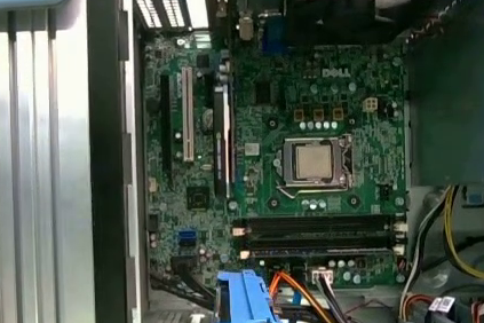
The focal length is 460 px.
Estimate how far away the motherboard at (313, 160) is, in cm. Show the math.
Real size ~ 24.3 cm
Edge pixels: (147, 160), (405, 160)
Apparent size = 405 - 147 = 258 px
Depth = focal length * real size / apparent size = 460 * 24.3 / 258 = 43.3 cm
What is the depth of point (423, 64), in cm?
39.8
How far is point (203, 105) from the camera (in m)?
0.423
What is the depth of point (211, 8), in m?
0.373
